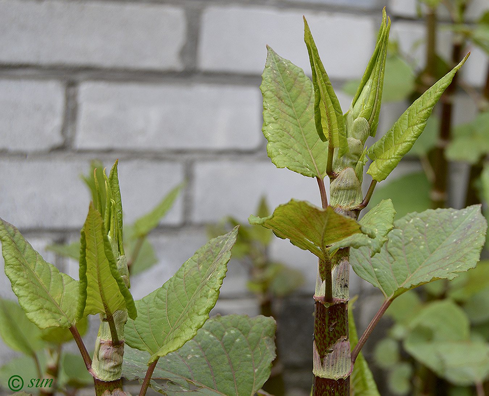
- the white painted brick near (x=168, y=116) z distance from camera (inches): 31.5
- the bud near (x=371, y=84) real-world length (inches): 2.9
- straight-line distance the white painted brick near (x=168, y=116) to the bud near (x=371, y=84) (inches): 19.8
